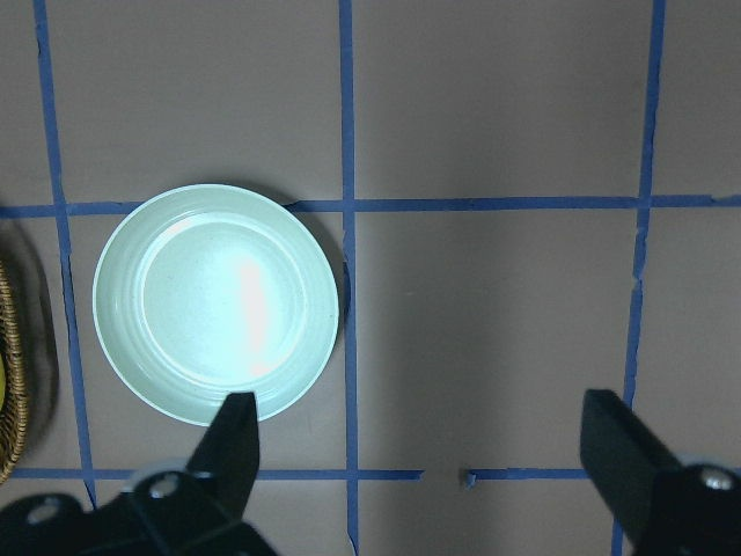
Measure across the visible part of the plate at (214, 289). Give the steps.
Actual size ≈ 19.5 cm
Edges: (93, 304), (337, 304)
Size in pixels = 337 - 93 = 244 px
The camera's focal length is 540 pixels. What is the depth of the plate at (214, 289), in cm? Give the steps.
Distance from the camera = focal length · actual size / size in pixels = 540 · 19.5 / 244 = 43.2 cm
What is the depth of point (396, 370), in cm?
46.2
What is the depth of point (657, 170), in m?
0.43
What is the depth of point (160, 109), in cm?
42.8
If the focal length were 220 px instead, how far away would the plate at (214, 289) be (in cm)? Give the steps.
Distance from the camera = focal length · actual size / size in pixels = 220 · 19.5 / 244 = 17.6 cm
